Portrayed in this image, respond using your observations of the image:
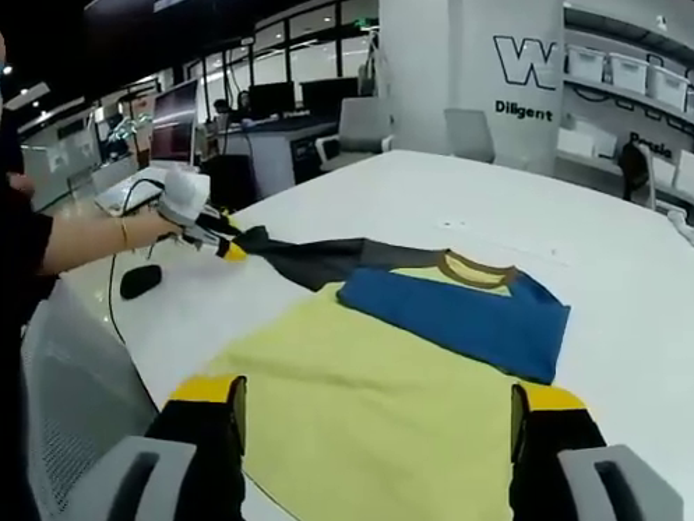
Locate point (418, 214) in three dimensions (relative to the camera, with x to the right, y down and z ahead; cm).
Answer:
(15.7, -10.2, 63.3)

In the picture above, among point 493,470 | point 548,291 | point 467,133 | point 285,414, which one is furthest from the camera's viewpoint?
point 467,133

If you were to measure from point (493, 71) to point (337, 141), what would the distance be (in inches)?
60.87

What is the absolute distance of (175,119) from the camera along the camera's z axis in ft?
2.087

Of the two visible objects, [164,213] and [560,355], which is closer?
[560,355]

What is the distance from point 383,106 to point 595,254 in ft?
7.195

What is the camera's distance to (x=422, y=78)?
7.047 feet

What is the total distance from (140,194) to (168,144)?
0.200 meters

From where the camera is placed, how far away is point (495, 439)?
0.213m

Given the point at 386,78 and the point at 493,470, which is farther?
the point at 386,78

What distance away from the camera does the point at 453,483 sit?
0.608 feet

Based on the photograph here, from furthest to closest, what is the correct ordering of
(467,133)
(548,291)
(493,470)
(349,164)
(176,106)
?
(349,164)
(467,133)
(176,106)
(548,291)
(493,470)

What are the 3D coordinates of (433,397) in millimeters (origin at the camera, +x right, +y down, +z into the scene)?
(85, 140, 267)

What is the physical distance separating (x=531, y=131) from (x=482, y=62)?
0.767 m

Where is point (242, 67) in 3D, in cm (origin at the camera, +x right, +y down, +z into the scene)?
(-192.3, -333.4, 412.5)

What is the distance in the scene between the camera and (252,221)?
0.664 meters

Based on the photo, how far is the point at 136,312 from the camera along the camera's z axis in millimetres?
407

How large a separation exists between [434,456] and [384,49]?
112.91 inches

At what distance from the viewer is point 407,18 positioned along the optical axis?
1919 millimetres

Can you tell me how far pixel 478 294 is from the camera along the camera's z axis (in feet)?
1.262

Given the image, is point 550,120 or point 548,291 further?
point 550,120

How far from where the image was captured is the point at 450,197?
2.315 feet

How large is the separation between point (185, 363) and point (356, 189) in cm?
62.0
